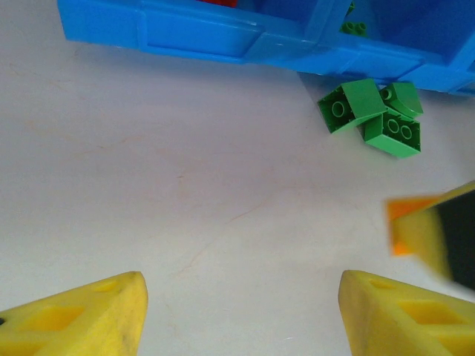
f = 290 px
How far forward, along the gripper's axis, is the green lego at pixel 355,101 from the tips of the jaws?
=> The green lego at pixel 355,101: 16.6 centimetres.
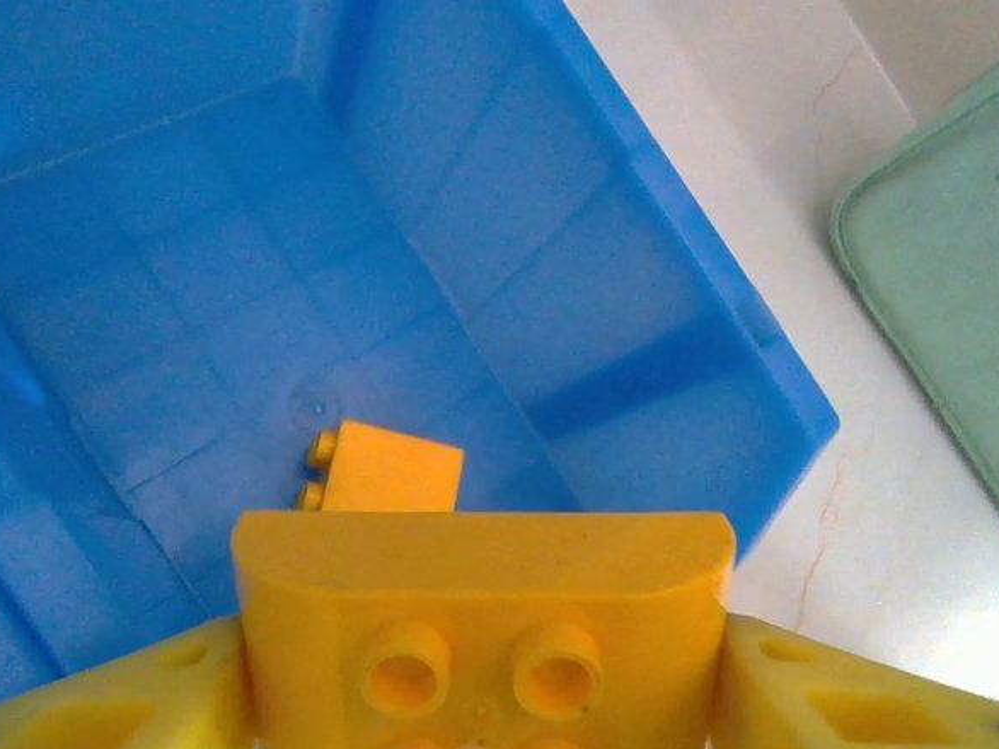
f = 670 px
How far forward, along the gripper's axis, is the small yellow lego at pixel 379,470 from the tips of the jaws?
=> The small yellow lego at pixel 379,470: 10.1 centimetres.
